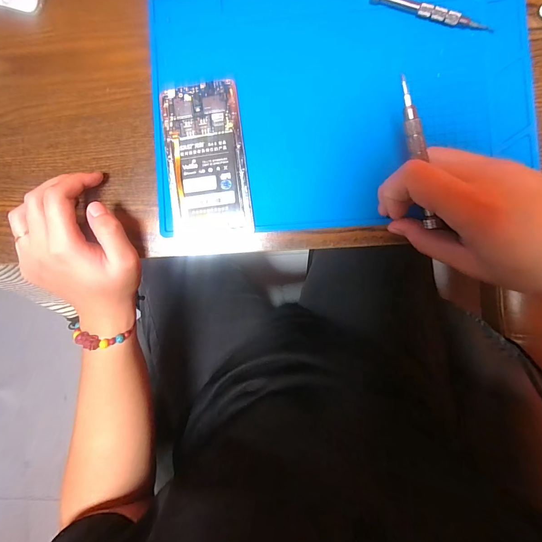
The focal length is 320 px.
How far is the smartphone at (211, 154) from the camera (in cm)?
28.4
